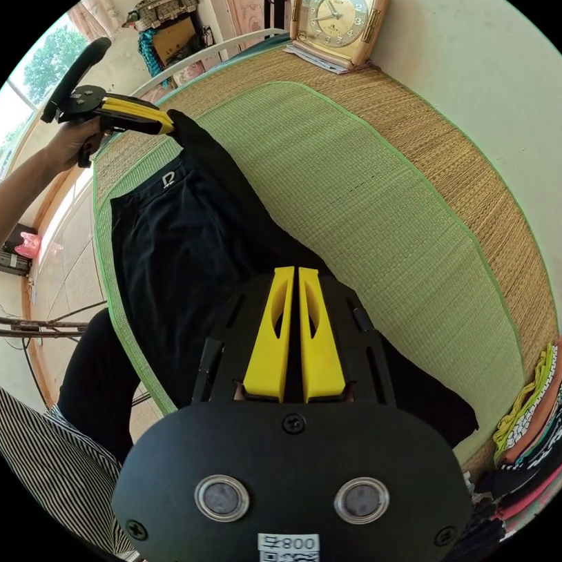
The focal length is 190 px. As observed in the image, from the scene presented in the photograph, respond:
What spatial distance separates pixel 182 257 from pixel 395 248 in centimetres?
32.8

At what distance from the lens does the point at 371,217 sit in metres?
0.265

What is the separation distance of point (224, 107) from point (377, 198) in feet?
1.351

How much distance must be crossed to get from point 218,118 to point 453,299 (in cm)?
58.6

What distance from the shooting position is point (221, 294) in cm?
26.9

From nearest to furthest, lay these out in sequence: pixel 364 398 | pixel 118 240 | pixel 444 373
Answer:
pixel 364 398 → pixel 444 373 → pixel 118 240

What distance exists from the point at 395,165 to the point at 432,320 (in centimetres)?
26.8

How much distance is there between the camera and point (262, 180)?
0.295 m

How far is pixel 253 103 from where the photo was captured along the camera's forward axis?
0.327 meters

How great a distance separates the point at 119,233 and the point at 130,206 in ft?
0.196

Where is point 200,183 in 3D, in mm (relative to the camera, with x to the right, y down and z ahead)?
(-142, -168, 296)

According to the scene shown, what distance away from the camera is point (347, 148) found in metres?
0.283

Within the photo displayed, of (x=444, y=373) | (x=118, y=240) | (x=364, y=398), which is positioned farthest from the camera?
(x=118, y=240)

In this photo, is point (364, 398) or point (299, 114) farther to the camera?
point (299, 114)

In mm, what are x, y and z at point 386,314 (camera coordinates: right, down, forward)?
(148, 48, 247)

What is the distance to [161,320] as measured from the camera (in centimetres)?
27.6

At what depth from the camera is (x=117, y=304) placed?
0.290 meters

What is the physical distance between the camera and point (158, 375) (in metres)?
0.264

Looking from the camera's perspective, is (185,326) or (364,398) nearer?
(364,398)

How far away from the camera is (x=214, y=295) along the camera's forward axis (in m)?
0.271

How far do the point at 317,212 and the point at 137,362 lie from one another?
1.299 feet

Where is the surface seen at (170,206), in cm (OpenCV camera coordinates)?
(-19.7, -13.0, 29.9)
